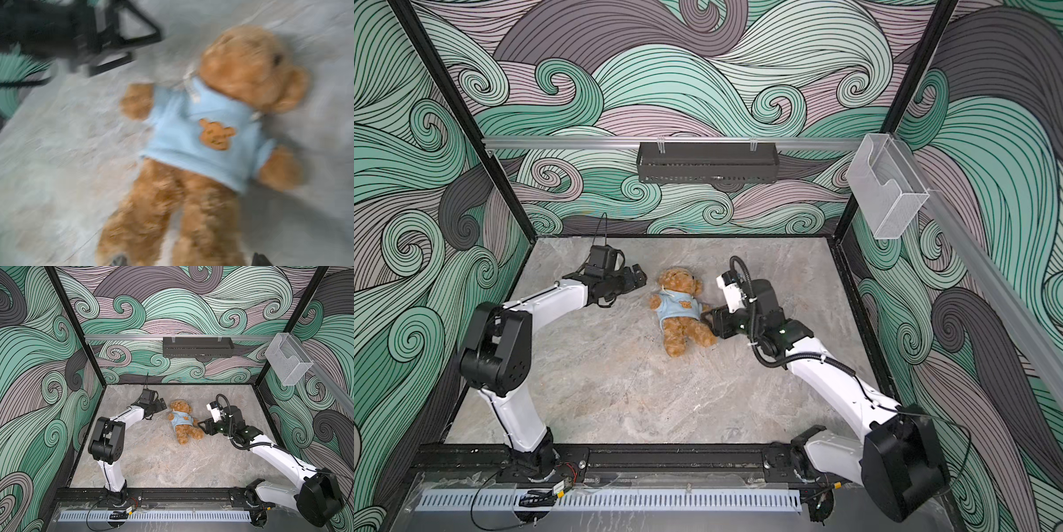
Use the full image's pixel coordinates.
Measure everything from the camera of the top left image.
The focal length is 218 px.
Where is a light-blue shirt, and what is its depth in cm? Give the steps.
Location: (202, 139)
Edge pixels: (151, 109), (270, 154)
Span in the image = √((270 - 151)² + (154 - 109)²) = 127 px
Physical span ≈ 14.0 cm
Depth = focal length · physical span / span in the image = 218 · 14.0 / 127 = 24.0 cm
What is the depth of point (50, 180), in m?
0.416
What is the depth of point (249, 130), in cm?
24.0
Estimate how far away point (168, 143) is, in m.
0.228
